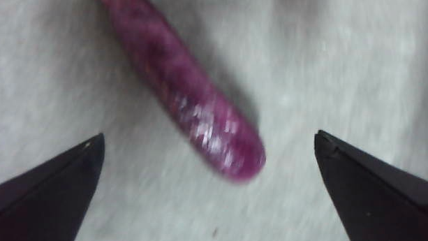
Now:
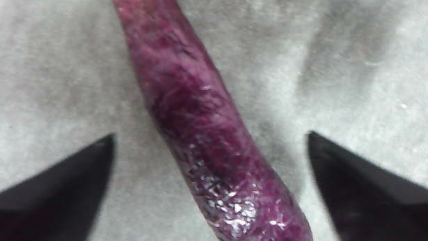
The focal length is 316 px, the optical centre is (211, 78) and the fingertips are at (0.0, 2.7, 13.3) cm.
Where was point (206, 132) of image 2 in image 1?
[170, 70]
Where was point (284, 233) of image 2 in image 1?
[235, 136]
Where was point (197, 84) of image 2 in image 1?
[161, 40]
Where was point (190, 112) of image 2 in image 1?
[159, 58]
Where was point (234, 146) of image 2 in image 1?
[191, 80]
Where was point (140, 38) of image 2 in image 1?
[118, 16]
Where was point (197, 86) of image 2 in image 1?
[161, 41]
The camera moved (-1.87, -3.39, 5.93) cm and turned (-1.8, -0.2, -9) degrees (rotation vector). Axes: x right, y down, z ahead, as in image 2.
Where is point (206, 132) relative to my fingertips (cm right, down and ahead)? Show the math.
Same point in image 1: (170, 70)
Lens distortion: small
Corrected for the turn = (170, 70) rotated by (1.8, 0.2, 9) degrees = (174, 54)
Shift in y = 54 - 132 = -78 px
Pixels from centre = 54 - 78 = -24 px
Depth = (focal length × move down - pixels from centre × move ahead) / shift = (316 × (-3.39) - (-24) × 5.93) / (-78) = (-1071.24 - (-142.32)) / (-78) = -928.92 / (-78) = 11.9 cm
Right of the camera = (x - centre x) × depth / focal length = (206 - 211) × 11.9 / 316 = -0.2 cm
Down from the camera = (y - centre y) × depth / focal length = (132 - 78) × 11.9 / 316 = 2.0 cm
From the fingertips = (right, down, depth) - fingertips = (-0.2, 2.0, 11.9) - (0.0, 2.7, 13.3) = (-0.2, -0.7, -1.4) cm
Between the fingers? maybe
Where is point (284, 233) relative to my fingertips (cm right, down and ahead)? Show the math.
Same point in image 1: (235, 136)
Lens distortion: small
Corrected for the turn = (235, 136) rotated by (1.8, 0.2, 9) degrees = (227, 129)
Shift in y = 129 - 233 = -104 px
Pixels from centre = 129 - 78 = 51 px
Depth = (focal length × move down - pixels from centre × move ahead) / shift = (316 × (-3.39) - 51 × 5.93) / (-104) = (-1071.24 - 302.43) / (-104) = -1373.67 / (-104) = 13.2 cm
Right of the camera = (x - centre x) × depth / focal length = (284 - 211) × 13.2 / 316 = 3.0 cm
Down from the camera = (y - centre y) × depth / focal length = (233 - 78) × 13.2 / 316 = 6.5 cm
From the fingertips = (right, down, depth) - fingertips = (3.0, 6.5, 13.2) - (0.0, 2.7, 13.3) = (3.0, 3.8, -0.1) cm
Between the fingers? no
